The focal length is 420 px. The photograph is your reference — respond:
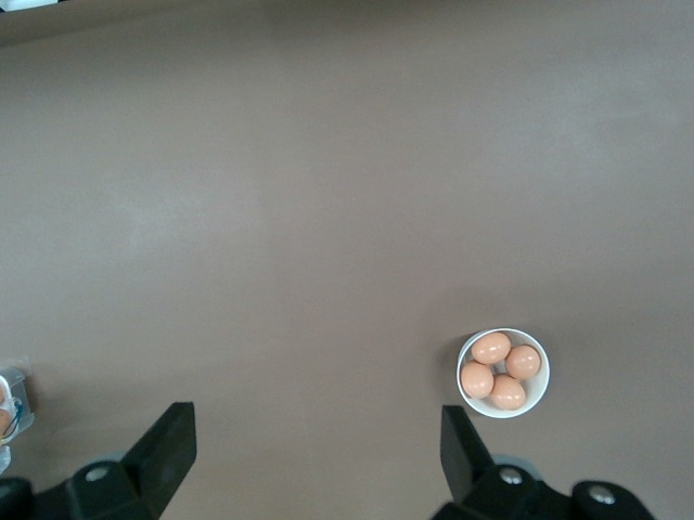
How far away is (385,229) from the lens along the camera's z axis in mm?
571

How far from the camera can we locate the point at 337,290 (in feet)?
1.901

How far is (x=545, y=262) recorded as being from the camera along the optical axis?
569 millimetres

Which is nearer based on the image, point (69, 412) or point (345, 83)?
point (345, 83)

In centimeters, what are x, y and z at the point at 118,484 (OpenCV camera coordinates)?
(-5.7, 5.5, 10.3)

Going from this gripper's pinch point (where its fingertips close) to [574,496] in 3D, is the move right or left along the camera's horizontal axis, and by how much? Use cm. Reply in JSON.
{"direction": "right", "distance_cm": 6.4}

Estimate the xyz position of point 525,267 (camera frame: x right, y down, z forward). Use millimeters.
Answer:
(239, 7, 570)

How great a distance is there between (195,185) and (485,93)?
0.408 m

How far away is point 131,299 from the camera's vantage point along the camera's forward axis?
1.926 ft

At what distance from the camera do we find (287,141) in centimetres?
56.4

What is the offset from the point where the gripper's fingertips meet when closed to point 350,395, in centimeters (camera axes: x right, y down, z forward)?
(1.2, 13.0, 42.7)

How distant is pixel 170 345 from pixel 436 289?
1.249 feet

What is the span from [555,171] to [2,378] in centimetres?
80.4

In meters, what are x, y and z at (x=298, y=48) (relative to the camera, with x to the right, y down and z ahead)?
(-0.068, -0.284, 0.554)

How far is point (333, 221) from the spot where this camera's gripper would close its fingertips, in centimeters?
42.4

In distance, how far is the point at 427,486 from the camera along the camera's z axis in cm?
59.8

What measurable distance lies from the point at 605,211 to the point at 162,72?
2.057 ft

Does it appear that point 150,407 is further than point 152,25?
Yes

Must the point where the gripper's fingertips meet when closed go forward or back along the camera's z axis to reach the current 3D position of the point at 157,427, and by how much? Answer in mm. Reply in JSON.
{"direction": "back", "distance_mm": 34}

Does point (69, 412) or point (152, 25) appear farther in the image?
point (69, 412)

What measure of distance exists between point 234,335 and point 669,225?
24.13 inches

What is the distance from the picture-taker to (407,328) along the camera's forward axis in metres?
0.581

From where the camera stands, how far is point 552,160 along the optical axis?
1.831 ft

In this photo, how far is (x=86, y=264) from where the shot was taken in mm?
584

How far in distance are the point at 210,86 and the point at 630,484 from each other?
80.5 cm
